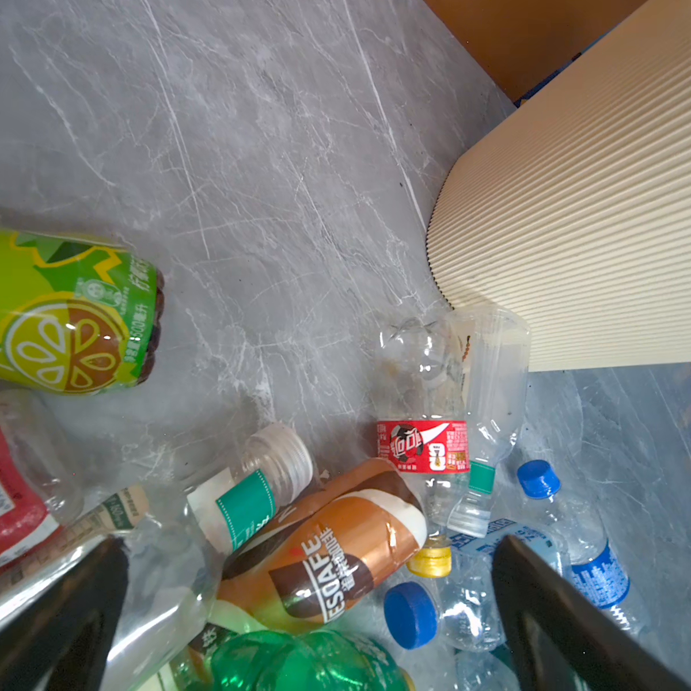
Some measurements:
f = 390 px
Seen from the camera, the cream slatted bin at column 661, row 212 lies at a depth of 22.3 centimeters.
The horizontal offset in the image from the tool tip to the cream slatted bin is 20.5 centimeters right.
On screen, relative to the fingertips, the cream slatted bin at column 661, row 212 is higher.
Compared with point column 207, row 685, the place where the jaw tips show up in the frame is higher.
